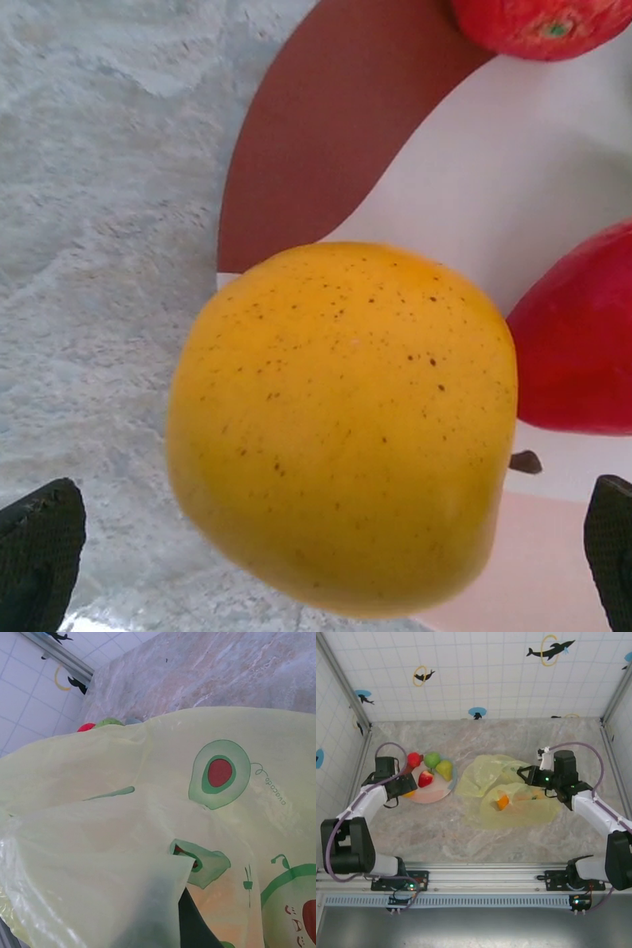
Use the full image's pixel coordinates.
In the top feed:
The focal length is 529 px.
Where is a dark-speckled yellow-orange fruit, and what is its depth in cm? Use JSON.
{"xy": [343, 424], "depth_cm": 9.3}
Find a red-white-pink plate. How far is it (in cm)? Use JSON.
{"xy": [531, 162], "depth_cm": 17.4}
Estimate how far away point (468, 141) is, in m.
0.171
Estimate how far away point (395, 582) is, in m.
0.093
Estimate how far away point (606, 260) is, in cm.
13.5
